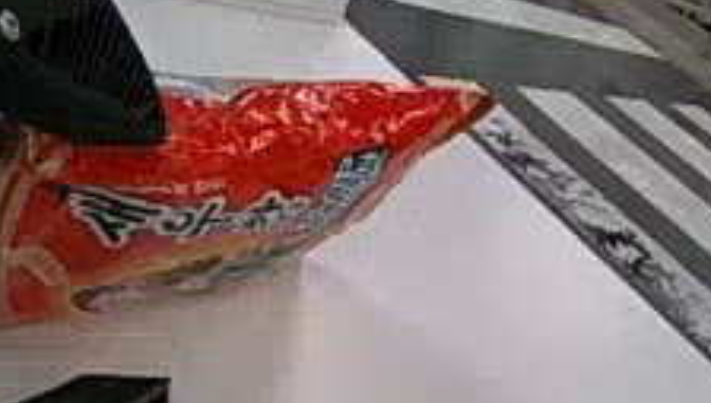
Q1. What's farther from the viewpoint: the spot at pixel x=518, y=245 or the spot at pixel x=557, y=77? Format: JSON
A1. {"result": "spot at pixel x=557, y=77"}

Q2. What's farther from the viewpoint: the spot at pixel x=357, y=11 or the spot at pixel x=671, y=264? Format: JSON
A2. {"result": "spot at pixel x=357, y=11"}

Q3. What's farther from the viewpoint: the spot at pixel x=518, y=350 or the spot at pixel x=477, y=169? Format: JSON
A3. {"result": "spot at pixel x=477, y=169"}

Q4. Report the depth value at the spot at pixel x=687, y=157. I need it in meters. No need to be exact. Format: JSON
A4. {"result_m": 3.9}

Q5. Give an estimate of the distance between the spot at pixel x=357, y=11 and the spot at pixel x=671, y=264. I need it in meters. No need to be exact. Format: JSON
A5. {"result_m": 1.9}

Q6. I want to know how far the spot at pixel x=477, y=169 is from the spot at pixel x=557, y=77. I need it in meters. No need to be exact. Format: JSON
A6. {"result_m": 3.6}

